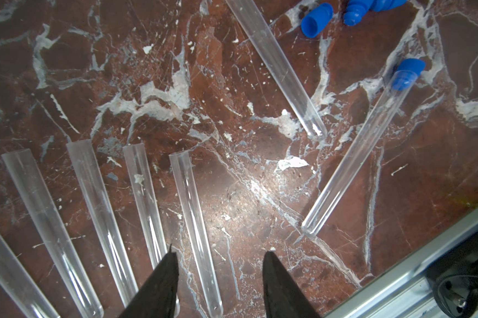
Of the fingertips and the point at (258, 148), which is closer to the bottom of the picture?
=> The fingertips are nearer the bottom of the picture than the point at (258, 148).
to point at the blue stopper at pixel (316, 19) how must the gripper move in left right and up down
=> The move is 0.070m to the right and 0.111m up.
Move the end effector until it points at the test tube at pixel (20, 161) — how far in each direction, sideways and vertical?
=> It needs 0.153m to the left and 0.022m up.
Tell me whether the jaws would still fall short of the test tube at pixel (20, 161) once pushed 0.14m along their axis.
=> Nope
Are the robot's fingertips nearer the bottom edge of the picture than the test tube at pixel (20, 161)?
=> Yep.
